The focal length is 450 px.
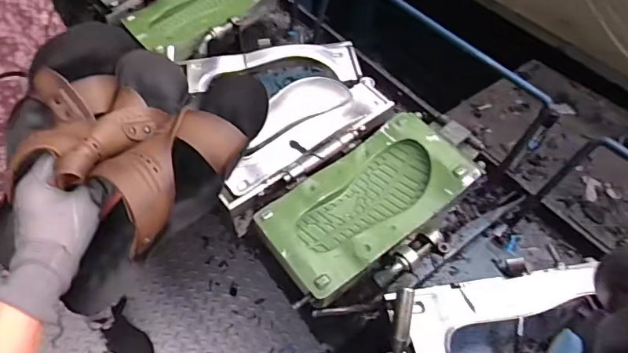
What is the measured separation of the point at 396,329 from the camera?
65.9cm

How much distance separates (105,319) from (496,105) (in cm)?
126.3

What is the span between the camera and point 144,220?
1.255 feet

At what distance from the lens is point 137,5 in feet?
3.316

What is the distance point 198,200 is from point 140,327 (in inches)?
45.63

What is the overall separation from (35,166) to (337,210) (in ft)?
1.667

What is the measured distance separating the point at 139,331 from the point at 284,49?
3.313ft

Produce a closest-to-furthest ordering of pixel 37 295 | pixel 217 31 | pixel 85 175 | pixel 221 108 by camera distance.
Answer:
pixel 37 295
pixel 85 175
pixel 221 108
pixel 217 31

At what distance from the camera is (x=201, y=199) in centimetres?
43.9

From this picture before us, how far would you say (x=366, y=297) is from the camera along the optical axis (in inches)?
29.76

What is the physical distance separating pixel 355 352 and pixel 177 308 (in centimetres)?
84.2

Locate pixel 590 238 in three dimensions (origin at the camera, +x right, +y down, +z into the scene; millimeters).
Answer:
(520, 114, 995)

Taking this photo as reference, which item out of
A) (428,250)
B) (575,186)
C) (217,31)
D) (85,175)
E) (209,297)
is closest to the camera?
(85,175)

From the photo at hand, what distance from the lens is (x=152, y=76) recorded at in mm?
485

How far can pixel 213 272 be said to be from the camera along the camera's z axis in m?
1.545

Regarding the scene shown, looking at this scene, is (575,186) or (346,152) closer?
(346,152)

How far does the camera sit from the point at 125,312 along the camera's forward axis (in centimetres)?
142.3

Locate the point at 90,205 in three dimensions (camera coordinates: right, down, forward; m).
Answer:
(-0.208, 0.028, 0.396)

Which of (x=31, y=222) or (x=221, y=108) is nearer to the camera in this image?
(x=31, y=222)

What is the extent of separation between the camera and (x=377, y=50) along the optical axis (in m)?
2.015

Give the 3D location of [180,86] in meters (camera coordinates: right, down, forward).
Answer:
(-0.152, -0.102, 0.489)

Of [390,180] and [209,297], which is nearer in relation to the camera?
[390,180]

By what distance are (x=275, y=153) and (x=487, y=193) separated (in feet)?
1.448
